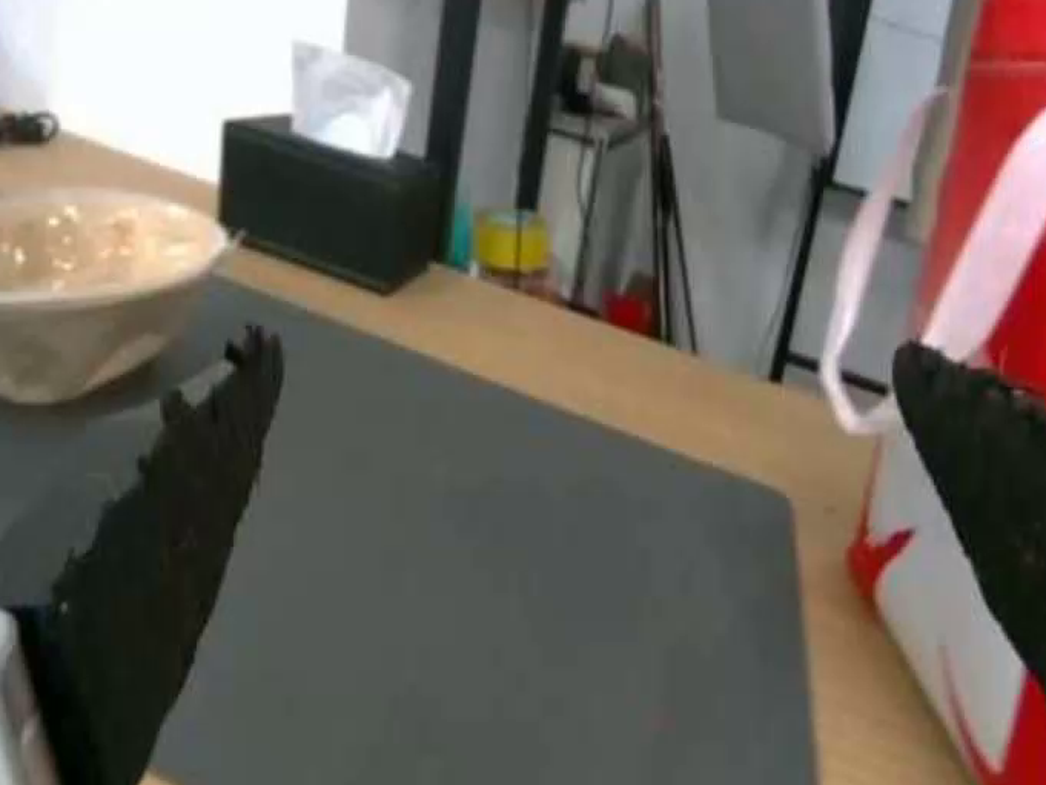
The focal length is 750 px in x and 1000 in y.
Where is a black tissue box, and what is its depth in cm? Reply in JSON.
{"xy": [357, 218], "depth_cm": 76.9}
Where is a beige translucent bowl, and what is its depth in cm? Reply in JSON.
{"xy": [80, 306], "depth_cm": 41.9}
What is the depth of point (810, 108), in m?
1.71
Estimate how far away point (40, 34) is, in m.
1.03
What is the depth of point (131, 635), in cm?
8.0
